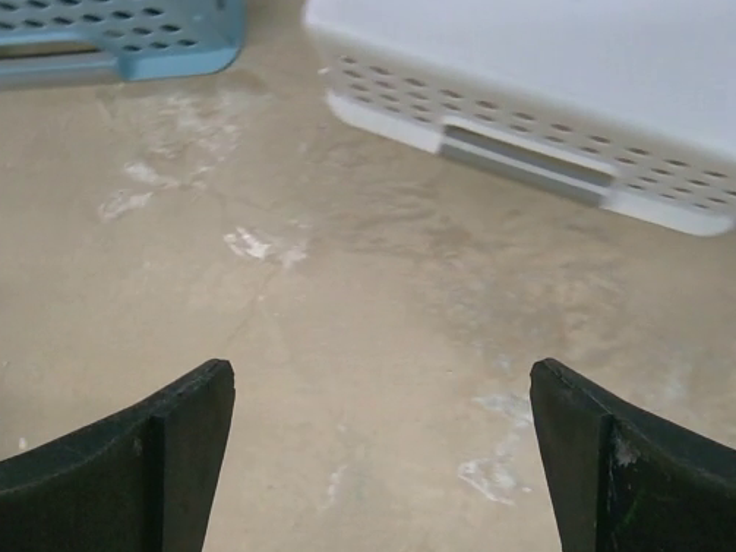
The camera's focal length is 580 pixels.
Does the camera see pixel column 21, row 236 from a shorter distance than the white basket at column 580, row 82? No
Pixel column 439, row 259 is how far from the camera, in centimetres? ~28.8 centimetres
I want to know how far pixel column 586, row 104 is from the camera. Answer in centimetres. ~19.7 centimetres
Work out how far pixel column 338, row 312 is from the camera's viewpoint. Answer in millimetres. ~298 millimetres
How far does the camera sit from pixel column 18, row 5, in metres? ~0.254 metres
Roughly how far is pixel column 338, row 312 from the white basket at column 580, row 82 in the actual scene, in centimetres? ~15.9 centimetres
